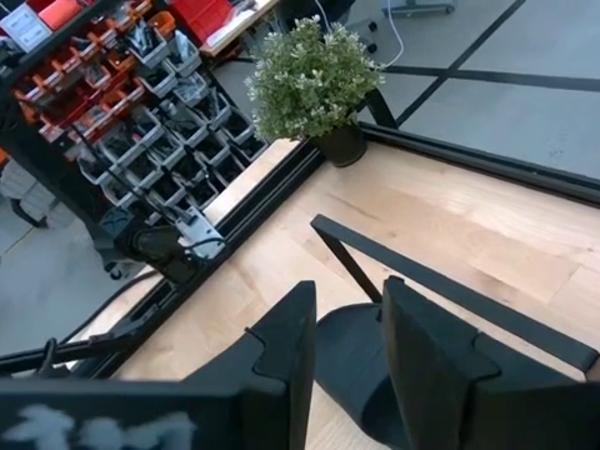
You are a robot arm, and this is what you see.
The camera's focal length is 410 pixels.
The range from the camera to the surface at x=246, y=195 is 72.2 centimetres.
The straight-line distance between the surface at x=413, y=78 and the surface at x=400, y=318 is 255.2 centimetres.
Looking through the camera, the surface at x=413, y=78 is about 238.7 centimetres away.
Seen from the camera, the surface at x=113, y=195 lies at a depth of 211.8 centimetres.
